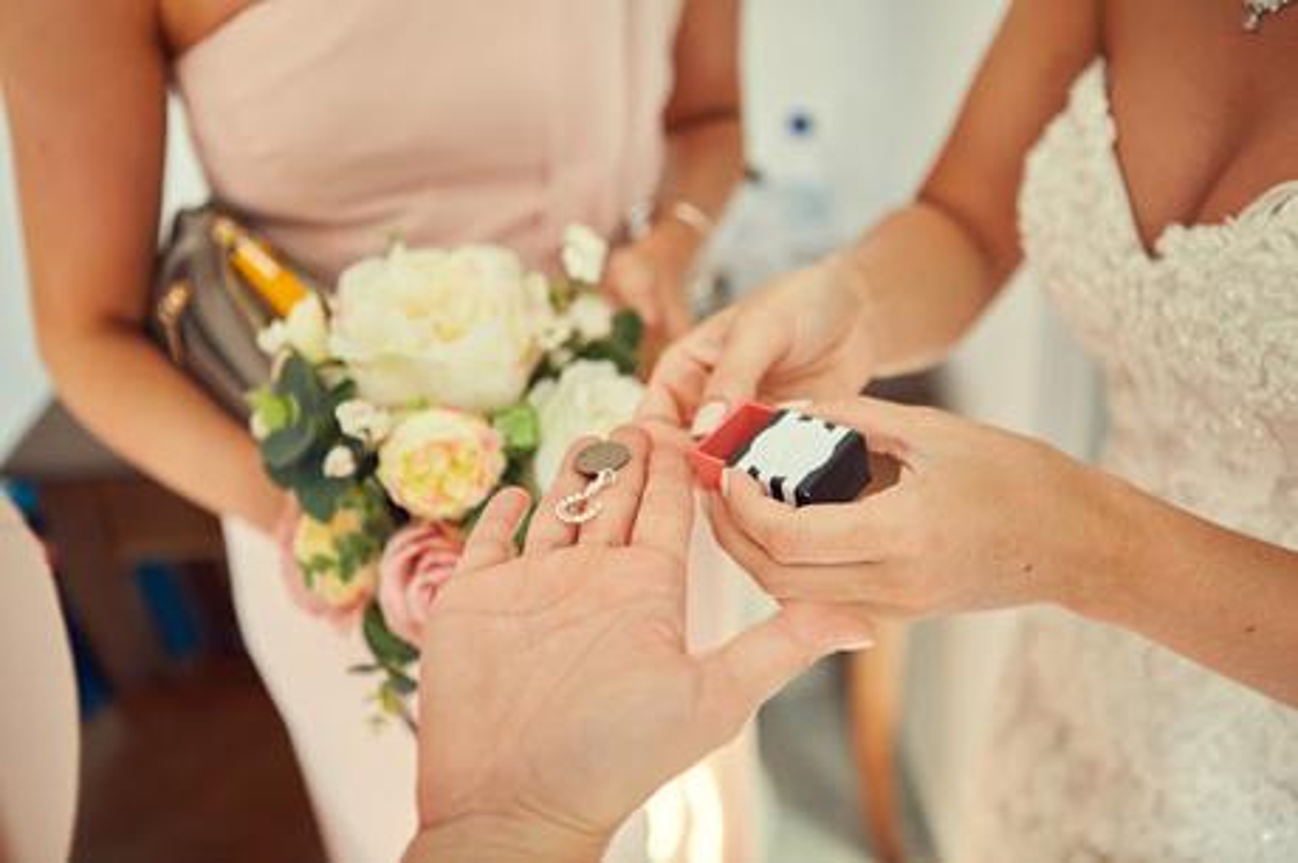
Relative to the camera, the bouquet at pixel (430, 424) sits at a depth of 40 inches.
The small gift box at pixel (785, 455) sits 35 inches from the camera.
